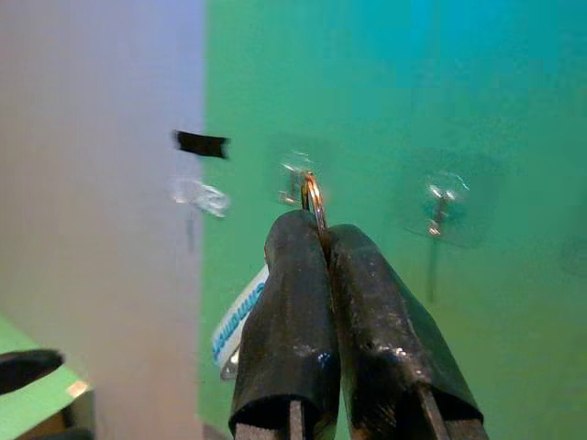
- From the camera, how far is the spot at pixel [475, 211]?
A: 35.3 cm
B: 22.3 cm
C: 14.1 cm
- B
- Check whether the spot at pixel [435, 48] lies at a greater depth than the spot at pixel [190, 150].
A: No
B: Yes
- A
- What's the depth to the spot at pixel [248, 302]?
A: 6.4 cm
B: 10.8 cm
C: 3.8 cm
- B
- For this photo, is the spot at pixel [441, 266] or the spot at pixel [332, 311] closer to the camera?
A: the spot at pixel [441, 266]
B: the spot at pixel [332, 311]
- B
